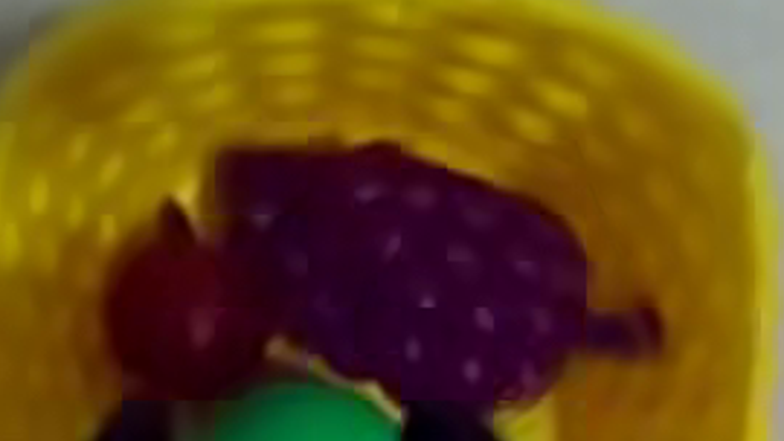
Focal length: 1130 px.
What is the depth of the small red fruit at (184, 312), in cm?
34.8
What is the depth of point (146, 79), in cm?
30.1
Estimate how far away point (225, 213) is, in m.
0.343
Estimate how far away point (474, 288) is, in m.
0.311
